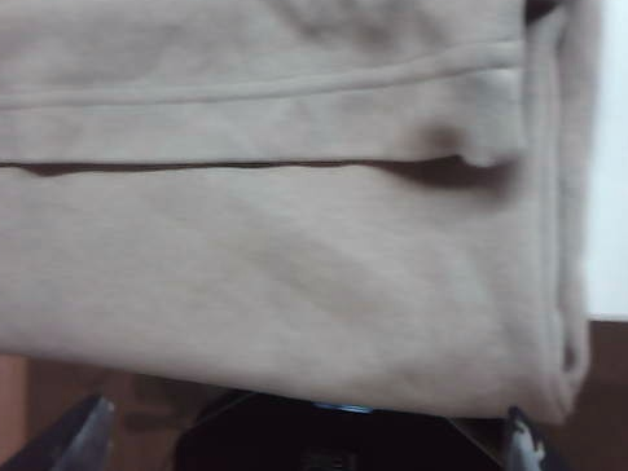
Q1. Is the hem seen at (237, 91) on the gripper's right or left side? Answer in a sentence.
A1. In this image, the hem seen at (237, 91) sits on the gripper's left.

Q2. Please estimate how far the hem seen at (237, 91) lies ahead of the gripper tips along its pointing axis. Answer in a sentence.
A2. To be level with the hem seen at (237, 91), the gripper must still advance 4.3 in.

